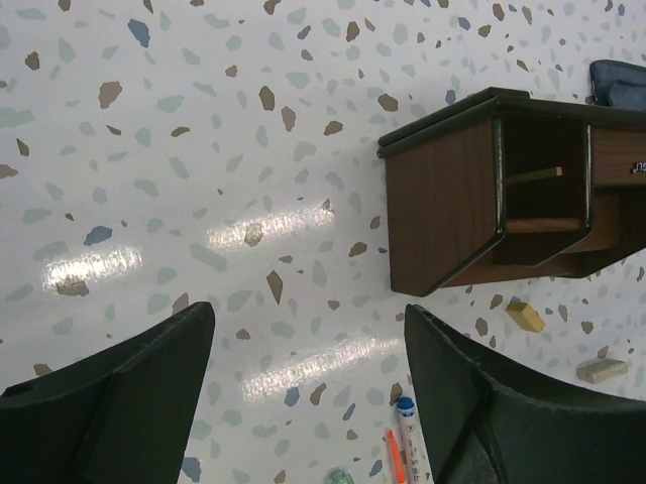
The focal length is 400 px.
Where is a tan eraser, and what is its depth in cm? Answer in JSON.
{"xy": [602, 370], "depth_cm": 41.9}
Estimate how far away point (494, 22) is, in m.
0.410
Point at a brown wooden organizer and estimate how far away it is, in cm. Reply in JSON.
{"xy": [548, 204], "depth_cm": 28.3}
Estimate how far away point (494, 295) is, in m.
0.395
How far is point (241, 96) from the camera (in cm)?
31.6
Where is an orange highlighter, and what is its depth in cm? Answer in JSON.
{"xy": [396, 453], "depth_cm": 34.5}
